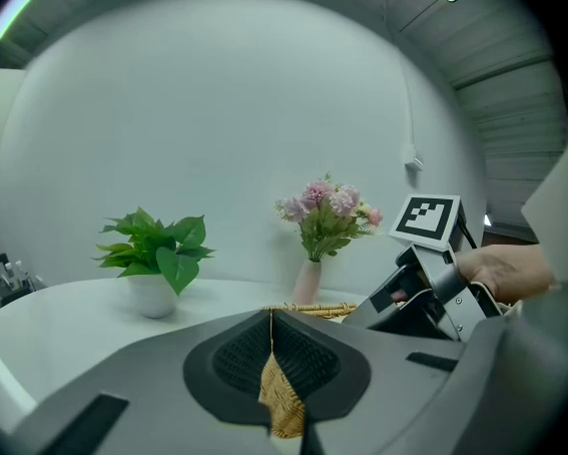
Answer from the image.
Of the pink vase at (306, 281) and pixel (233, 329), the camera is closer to pixel (233, 329).
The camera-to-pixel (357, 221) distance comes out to 0.36 meters.
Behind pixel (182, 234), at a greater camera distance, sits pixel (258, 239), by 0.21 meters.
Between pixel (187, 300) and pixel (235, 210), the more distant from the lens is pixel (235, 210).
